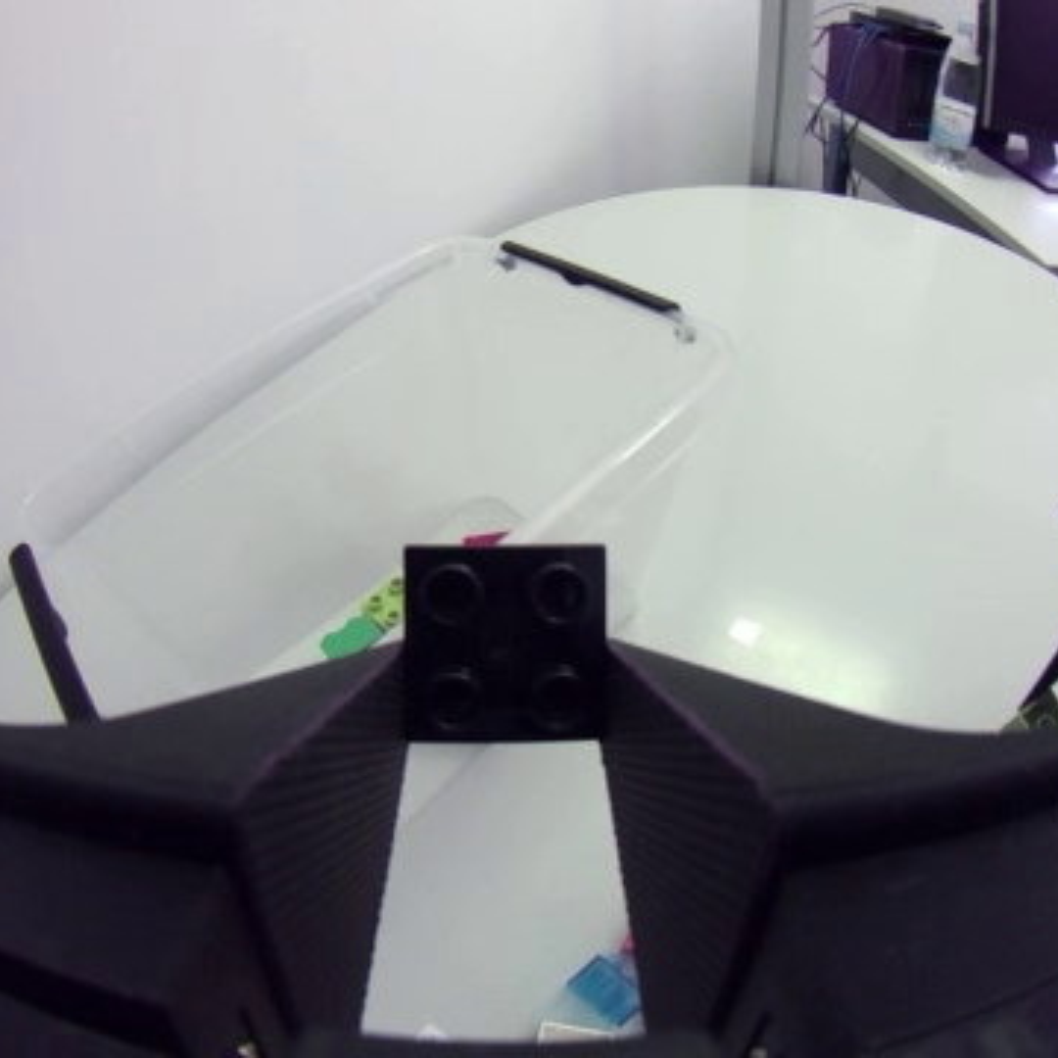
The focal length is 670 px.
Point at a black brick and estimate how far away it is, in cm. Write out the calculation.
Location: (506, 639)
Edges: (404, 643), (606, 643)
Size in the image = 606 - 404 = 202 px
Real size: about 3.0 cm
Depth = focal length * real size / size in the image = 670 * 3.0 / 202 = 10.0 cm
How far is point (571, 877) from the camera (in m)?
0.28
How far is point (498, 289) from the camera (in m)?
0.35
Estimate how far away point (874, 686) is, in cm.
32.5
